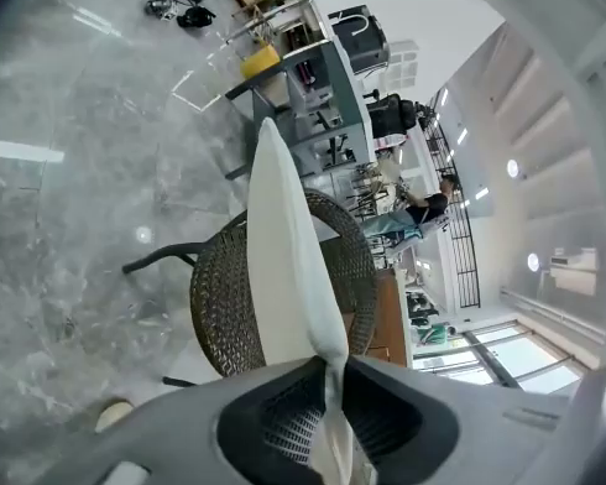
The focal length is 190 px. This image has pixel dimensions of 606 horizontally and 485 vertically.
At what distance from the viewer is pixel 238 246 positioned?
0.42 metres

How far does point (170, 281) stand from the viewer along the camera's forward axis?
0.66m

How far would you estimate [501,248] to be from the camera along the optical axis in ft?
13.30

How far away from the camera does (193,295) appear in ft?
1.04

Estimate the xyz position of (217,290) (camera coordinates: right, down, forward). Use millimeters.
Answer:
(-177, 93, 365)

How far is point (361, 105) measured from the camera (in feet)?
2.46

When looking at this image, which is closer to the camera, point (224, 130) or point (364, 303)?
point (364, 303)

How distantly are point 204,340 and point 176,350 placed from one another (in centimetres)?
47.6

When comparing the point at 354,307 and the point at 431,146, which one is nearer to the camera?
the point at 354,307

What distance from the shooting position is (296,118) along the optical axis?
94.5 centimetres

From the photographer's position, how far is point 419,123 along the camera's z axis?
555.7cm

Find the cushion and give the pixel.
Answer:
(280, 239)

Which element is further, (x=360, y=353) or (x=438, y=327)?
(x=438, y=327)

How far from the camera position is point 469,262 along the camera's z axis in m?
4.66

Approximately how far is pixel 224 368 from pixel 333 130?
92.9 cm

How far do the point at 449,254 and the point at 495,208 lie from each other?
2307 millimetres

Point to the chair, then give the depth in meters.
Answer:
(223,313), 0.360 meters

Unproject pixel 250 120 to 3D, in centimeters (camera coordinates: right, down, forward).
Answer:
(-42.6, -94.2, 135.1)

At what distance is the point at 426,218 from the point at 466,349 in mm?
4237
